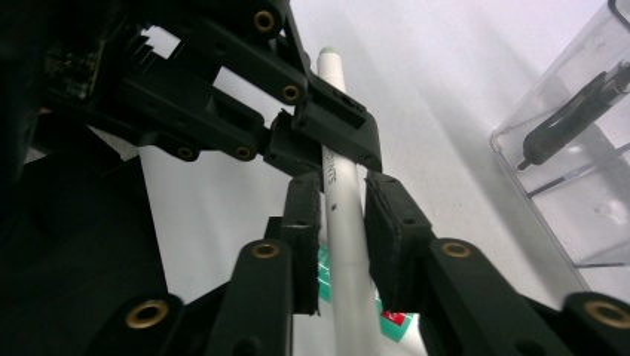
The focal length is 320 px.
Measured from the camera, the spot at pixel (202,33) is 8 cm away.
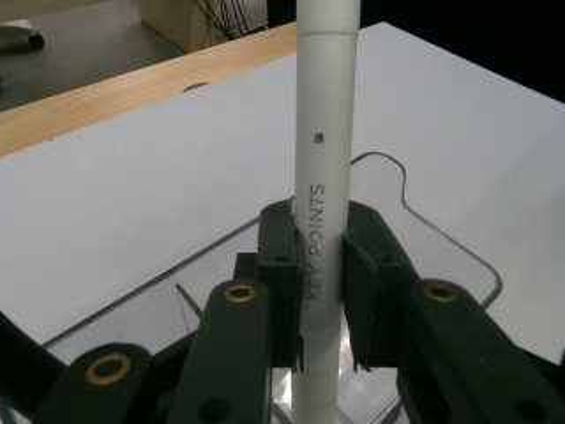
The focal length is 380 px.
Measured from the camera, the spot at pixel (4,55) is 154 cm away.
